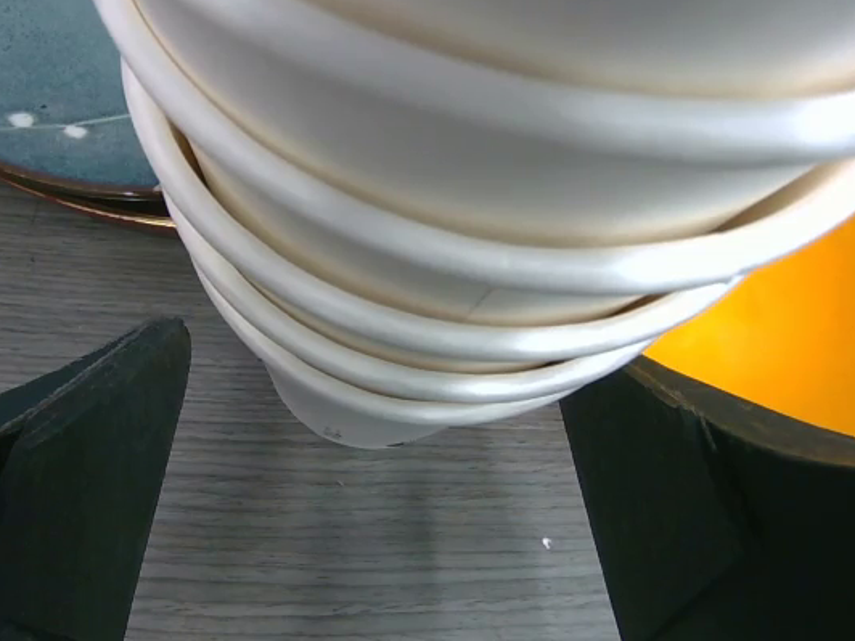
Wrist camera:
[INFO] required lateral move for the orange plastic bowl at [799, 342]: right
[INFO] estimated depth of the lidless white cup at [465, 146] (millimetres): 53
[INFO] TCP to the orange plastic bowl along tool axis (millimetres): 22
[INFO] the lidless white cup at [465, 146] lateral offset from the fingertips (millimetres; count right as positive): 10
